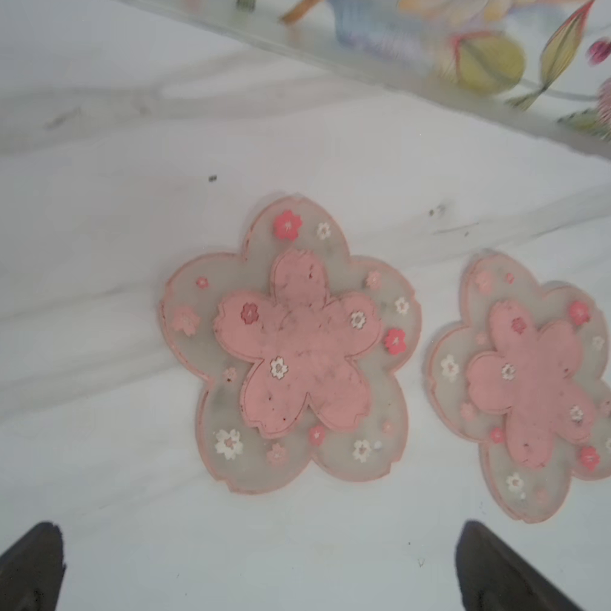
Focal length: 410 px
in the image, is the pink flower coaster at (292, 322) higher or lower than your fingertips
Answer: higher
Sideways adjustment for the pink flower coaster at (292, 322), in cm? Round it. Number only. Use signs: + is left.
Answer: -2
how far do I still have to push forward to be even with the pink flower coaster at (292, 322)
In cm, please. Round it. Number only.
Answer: 14
